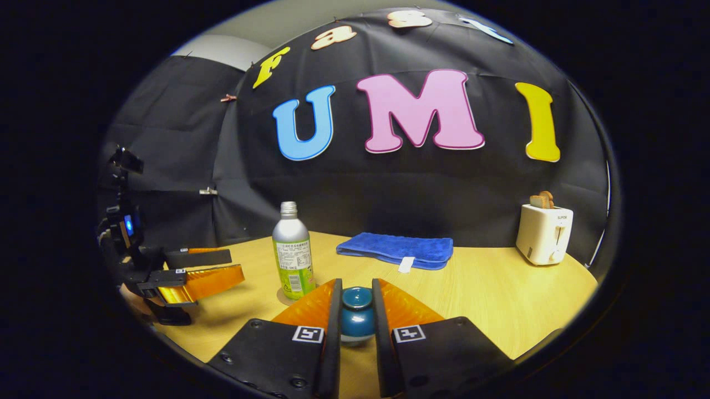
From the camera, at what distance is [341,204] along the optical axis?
609 millimetres

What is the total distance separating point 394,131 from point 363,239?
39.1cm

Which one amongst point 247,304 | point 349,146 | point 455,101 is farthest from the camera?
point 349,146

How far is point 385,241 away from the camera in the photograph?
536mm

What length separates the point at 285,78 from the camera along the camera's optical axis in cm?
57.1

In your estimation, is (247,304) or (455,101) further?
(455,101)

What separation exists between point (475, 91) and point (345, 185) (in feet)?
1.744

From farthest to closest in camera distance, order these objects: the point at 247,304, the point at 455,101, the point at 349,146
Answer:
1. the point at 349,146
2. the point at 455,101
3. the point at 247,304

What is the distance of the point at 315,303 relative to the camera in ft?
0.321

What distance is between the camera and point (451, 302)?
0.767 feet

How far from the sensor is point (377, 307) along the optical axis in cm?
9.2

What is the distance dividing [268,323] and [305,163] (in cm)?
62.6

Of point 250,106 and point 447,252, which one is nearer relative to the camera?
point 447,252

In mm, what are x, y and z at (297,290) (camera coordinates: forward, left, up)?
(257, 99, -167)

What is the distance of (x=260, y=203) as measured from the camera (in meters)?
0.765

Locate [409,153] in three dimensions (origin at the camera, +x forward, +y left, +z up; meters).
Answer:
(0.461, -0.148, 0.159)

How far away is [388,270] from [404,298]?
1.046 ft

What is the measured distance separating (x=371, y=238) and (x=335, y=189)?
220mm

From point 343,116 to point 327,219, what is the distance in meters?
0.418

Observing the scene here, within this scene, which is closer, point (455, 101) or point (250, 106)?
point (455, 101)

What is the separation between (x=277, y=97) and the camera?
23.91 inches

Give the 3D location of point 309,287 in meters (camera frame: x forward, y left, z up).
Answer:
(0.268, 0.081, -0.164)

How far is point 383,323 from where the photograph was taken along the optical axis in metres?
0.074
